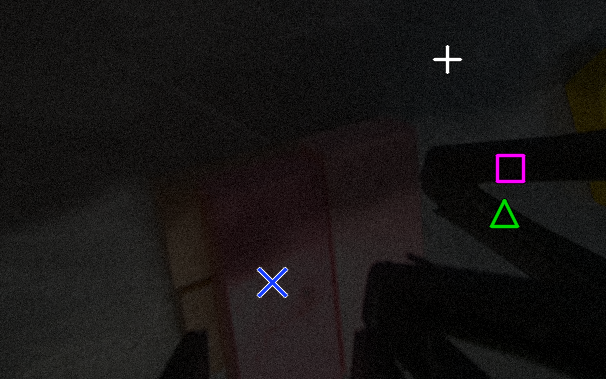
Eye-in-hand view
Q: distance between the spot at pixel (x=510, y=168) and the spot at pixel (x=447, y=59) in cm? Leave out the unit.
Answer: 5.0
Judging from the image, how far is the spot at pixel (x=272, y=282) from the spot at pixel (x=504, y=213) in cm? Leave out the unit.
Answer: 7.0
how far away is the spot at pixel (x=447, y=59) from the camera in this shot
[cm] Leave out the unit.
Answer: 16.2
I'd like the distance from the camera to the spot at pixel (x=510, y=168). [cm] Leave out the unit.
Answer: 12.9
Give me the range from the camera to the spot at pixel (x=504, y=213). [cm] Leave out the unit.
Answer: 14.0
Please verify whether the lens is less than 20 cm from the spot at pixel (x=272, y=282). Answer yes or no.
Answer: Yes.
